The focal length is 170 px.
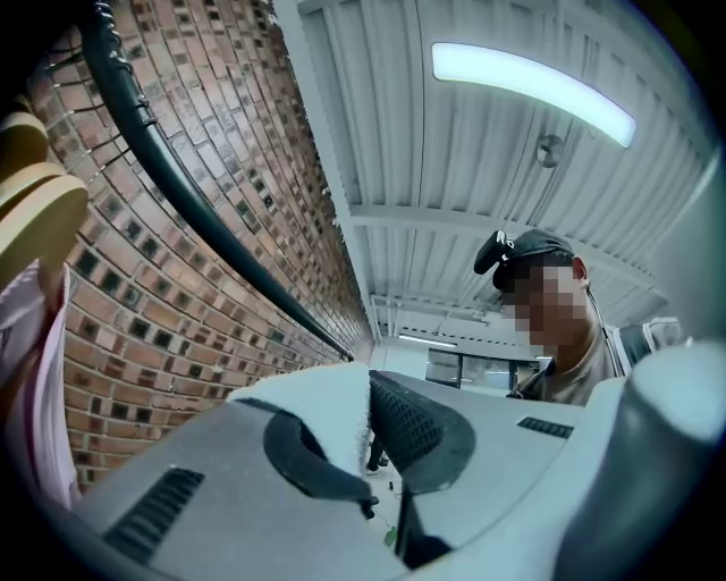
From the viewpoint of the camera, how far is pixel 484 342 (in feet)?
12.333

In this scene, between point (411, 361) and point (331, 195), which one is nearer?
point (331, 195)

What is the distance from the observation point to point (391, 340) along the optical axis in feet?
13.310

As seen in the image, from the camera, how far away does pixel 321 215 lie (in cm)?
101.3

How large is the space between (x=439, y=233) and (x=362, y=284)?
1086mm

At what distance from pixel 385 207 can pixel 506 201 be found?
1079 mm

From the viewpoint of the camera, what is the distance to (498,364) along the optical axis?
3.661 metres

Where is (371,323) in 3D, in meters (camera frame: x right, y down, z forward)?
(0.216, 0.683, 3.240)

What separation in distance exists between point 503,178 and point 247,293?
1803 millimetres

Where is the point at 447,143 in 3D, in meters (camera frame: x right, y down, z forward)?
(0.614, -1.022, 0.915)

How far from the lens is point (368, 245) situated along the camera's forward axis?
2068mm

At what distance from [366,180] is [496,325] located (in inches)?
105.35

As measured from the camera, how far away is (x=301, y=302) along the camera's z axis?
0.964 meters

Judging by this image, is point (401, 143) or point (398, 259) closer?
point (401, 143)

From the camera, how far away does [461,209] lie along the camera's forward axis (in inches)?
52.64

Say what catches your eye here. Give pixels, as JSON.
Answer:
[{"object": "rail", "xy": [192, 194]}, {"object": "white cloth", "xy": [329, 396]}]

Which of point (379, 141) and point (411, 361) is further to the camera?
point (411, 361)

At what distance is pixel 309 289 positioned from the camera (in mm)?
1029
